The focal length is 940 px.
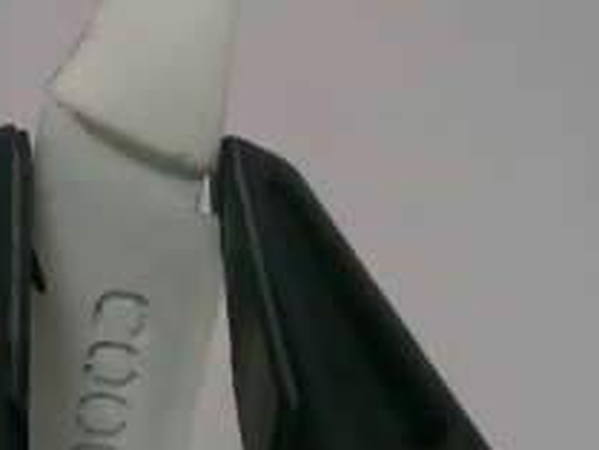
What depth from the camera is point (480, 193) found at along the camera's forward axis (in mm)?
517

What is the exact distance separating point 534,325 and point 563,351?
0.018 metres

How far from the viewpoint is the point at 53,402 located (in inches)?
4.73

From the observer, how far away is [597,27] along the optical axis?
1.914ft

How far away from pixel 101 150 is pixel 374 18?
0.443m

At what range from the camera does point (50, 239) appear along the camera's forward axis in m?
0.115

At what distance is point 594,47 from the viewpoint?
1.930ft

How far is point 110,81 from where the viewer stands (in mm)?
113

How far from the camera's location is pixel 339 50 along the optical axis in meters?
0.517

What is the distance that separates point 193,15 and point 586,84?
512mm

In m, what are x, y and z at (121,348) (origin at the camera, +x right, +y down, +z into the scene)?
(-0.023, 0.016, 0.122)

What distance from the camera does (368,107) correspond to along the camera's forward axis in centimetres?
50.8

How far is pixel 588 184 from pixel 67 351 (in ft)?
1.551

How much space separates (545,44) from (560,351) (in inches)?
7.65

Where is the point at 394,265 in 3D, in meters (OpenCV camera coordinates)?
(0.042, 0.019, 0.470)

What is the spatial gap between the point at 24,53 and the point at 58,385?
33.3 cm

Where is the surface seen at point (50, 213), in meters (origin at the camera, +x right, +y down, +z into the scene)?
(-0.031, -0.001, 0.115)

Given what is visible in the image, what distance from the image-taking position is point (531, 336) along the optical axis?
0.490 meters
